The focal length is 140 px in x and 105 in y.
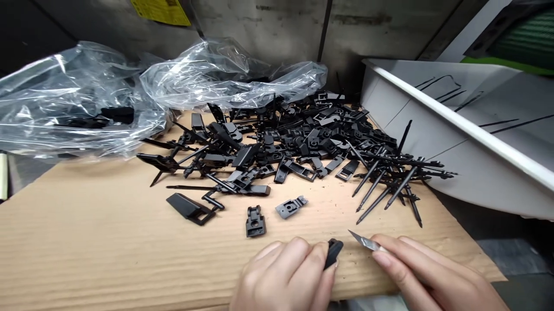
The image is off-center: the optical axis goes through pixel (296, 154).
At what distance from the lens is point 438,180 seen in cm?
18.7

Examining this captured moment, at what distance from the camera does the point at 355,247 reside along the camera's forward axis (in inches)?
6.06

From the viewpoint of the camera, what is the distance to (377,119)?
313 millimetres

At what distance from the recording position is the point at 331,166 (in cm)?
20.7

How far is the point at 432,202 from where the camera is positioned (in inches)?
7.54

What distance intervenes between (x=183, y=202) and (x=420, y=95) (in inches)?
14.18

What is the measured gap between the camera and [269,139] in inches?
7.67

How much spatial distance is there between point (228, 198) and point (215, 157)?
7.6 cm

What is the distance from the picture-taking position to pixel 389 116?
0.279 m

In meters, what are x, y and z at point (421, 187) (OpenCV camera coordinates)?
(0.191, 0.066, 0.210)

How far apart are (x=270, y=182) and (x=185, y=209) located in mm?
105

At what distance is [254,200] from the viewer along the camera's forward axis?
0.188 m

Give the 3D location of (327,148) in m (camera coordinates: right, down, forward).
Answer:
(0.050, -0.013, 0.216)

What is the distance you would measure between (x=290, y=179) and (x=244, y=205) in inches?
3.02

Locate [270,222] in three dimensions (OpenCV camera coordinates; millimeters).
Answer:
(-32, 110, 168)

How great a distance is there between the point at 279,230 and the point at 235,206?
6.9 cm

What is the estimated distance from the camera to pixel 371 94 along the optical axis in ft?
1.080
